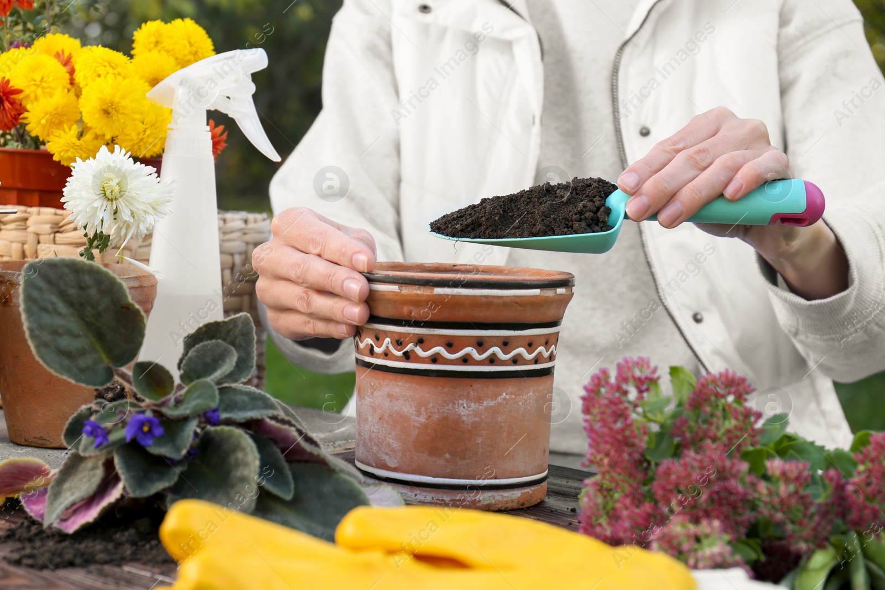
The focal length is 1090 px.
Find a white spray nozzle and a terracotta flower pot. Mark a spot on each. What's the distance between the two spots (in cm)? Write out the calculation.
White spray nozzle: at (217, 93), depth ≈ 90.5 cm
Terracotta flower pot: at (459, 381), depth ≈ 68.7 cm
Gap across the image ≈ 29.7 cm
Depth gap = 90.5 - 68.7 = 21.8 cm
Distance = sqrt(gap across the image^2 + depth gap^2) = sqrt(29.7^2 + 21.8^2) = 36.8 cm
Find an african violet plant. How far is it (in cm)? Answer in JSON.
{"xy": [172, 417], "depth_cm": 60.4}
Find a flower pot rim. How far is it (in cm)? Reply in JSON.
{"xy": [467, 276], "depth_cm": 68.4}
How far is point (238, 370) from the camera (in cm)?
63.5
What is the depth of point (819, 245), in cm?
100.2
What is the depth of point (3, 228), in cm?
93.0
